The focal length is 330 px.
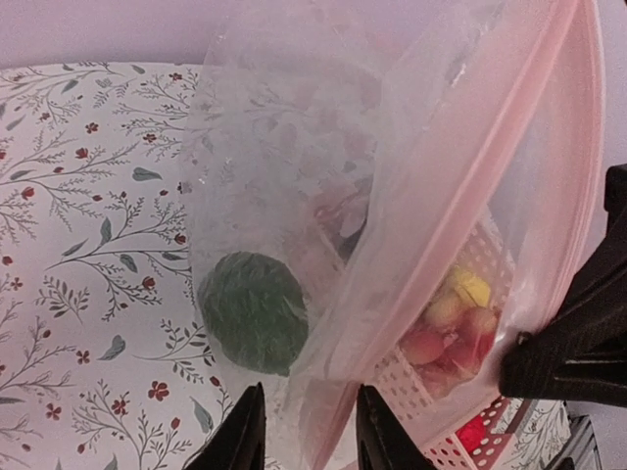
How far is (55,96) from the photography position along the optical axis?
0.32m

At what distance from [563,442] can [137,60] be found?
0.89m

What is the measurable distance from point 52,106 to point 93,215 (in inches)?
7.09

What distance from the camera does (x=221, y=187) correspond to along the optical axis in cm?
34.7

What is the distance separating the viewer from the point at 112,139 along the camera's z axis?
321 mm

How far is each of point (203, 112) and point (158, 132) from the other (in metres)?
0.07

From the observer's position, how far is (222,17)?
399 mm

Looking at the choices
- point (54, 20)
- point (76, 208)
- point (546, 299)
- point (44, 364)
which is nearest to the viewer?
point (546, 299)

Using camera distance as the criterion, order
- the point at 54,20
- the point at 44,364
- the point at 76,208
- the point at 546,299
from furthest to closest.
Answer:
the point at 54,20, the point at 76,208, the point at 44,364, the point at 546,299

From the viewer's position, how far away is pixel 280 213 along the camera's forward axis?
0.35 m

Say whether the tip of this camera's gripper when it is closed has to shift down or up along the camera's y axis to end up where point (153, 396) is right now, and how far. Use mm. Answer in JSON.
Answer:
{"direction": "down", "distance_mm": 80}

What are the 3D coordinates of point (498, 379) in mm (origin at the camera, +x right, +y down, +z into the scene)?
(51, 40, 74)

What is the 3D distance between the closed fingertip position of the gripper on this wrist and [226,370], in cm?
19.1

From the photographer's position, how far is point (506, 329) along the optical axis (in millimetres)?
70

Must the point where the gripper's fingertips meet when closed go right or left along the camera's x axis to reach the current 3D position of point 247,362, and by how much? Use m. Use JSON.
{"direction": "left", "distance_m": 0.053}

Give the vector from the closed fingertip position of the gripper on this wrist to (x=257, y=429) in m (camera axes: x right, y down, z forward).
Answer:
(-0.015, 0.004, -0.012)

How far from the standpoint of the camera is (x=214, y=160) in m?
0.36

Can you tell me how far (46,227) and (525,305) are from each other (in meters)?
0.35

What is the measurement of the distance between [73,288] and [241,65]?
33.6cm

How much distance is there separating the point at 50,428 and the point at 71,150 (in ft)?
0.91

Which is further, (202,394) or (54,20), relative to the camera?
(54,20)

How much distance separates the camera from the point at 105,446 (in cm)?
18.7

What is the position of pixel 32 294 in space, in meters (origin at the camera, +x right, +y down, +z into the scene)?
(-0.240, 0.055, 0.216)

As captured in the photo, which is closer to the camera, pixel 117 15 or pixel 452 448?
pixel 452 448

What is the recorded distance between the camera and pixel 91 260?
0.26 metres

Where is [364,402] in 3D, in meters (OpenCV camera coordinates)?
(0.015, 0.047, 0.082)
